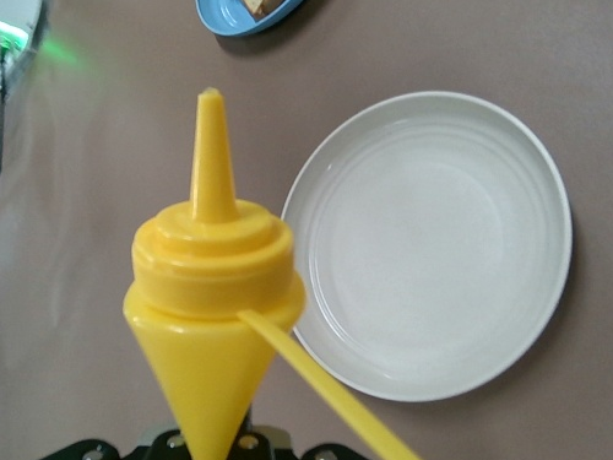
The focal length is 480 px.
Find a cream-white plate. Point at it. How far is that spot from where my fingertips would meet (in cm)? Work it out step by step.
Where the fingertips would meet: pixel (227, 408), depth ≈ 16.4 cm
Cream-white plate: pixel (428, 214), depth ≈ 31.5 cm
Ahead = object depth - fingertip depth = 31.5 - 16.4 = 15.1 cm
Right of the fingertips ≈ 12.4 cm
Down from the fingertips ≈ -7.4 cm
Distance = √(ahead² + right² + down²) = √(15.1² + 12.4² + (-7.4)²) = 20.9 cm
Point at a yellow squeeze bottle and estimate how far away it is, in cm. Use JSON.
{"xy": [212, 258], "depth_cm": 10.1}
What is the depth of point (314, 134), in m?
0.402
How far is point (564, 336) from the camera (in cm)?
25.4
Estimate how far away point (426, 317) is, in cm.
30.3
